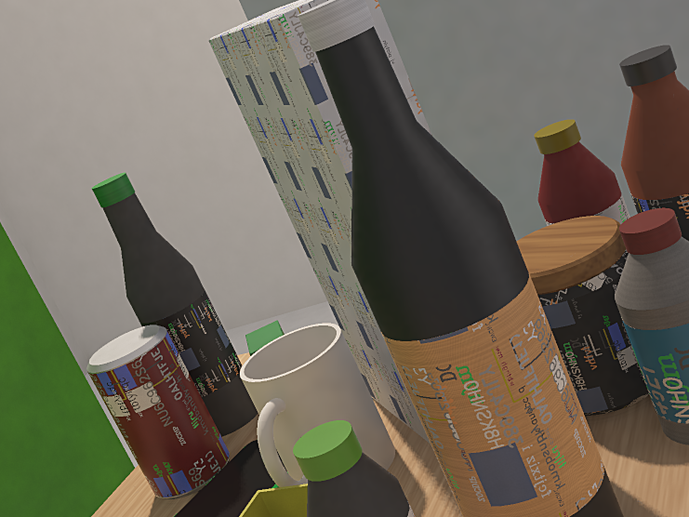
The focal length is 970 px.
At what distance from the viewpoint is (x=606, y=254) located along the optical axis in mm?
580

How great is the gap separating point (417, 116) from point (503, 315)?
153mm

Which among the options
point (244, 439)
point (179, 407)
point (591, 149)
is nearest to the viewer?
point (179, 407)

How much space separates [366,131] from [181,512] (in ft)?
1.263

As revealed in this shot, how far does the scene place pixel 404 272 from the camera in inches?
16.76

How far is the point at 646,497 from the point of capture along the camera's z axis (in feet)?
1.696

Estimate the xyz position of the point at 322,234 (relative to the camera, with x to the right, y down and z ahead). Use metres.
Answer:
(-0.015, -0.016, 0.654)

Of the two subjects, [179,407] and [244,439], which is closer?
[179,407]

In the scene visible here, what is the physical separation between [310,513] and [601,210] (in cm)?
32.8

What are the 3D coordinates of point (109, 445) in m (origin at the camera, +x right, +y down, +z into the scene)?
(-0.270, 0.215, 1.113)

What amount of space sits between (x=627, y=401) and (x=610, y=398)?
1.0 centimetres

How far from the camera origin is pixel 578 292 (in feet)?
1.896

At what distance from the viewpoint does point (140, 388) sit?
0.711 m

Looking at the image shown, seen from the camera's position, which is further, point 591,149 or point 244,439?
point 591,149

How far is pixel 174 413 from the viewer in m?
0.723

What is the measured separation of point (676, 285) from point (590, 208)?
16.8cm

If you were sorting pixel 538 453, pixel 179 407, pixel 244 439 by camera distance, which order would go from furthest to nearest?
pixel 244 439 > pixel 179 407 > pixel 538 453

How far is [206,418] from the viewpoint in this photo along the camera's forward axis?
0.748 meters

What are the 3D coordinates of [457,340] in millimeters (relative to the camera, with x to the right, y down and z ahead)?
(51, 37, 432)

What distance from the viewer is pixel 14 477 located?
3.255 ft

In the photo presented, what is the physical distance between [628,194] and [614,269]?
1.779ft

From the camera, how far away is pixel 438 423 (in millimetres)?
458
